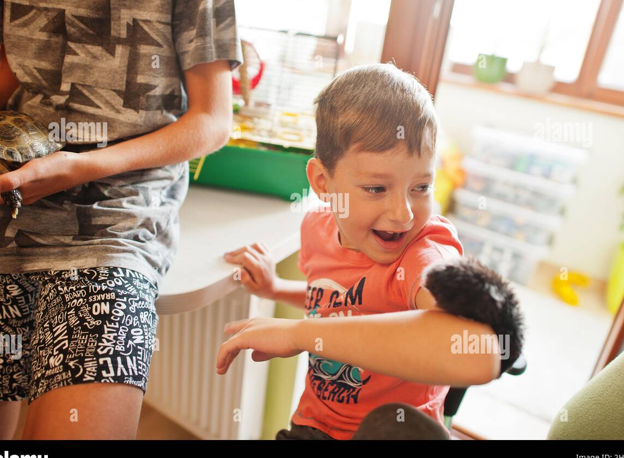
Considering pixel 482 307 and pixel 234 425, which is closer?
pixel 482 307

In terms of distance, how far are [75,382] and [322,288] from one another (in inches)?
15.6

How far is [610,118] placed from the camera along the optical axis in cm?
239

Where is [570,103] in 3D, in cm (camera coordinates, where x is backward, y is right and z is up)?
(-242, 130, 63)

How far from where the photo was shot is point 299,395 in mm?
1375

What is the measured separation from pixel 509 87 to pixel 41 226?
8.22ft

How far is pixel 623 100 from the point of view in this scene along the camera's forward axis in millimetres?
2436

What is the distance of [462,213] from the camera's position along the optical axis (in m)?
2.68

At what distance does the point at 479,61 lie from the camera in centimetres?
255

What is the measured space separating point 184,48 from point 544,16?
228 centimetres

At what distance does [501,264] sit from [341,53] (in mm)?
1703

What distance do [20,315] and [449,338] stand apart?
701 millimetres

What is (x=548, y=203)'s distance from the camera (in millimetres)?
2432

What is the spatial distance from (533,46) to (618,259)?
1175 mm

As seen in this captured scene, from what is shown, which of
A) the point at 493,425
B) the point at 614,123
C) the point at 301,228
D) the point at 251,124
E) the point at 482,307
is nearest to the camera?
the point at 482,307

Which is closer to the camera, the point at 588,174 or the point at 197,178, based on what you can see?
the point at 197,178

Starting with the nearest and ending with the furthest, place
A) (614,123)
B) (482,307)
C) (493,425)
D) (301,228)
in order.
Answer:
(482,307)
(301,228)
(493,425)
(614,123)

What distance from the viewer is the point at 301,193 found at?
127 cm

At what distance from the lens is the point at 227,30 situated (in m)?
0.82

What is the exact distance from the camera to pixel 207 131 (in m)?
0.85

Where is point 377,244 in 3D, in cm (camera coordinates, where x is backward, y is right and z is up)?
(-73, 10, -2)

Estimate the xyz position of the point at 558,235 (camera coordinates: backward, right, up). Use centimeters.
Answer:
(-265, 136, -4)

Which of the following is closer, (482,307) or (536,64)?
(482,307)
